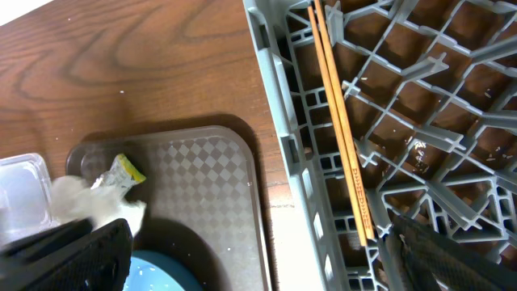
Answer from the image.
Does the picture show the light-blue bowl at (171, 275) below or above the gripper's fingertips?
below
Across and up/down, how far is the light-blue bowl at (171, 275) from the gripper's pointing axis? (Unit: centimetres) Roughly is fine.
left by 10 centimetres, then down by 20 centimetres
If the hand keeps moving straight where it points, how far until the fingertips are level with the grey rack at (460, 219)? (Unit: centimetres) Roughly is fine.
roughly 7 centimetres
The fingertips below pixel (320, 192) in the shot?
yes
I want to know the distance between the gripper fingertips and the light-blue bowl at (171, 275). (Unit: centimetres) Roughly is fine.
roughly 27 centimetres
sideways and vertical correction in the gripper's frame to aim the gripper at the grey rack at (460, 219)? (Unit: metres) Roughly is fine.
right by 0.14 metres, then down by 0.05 metres
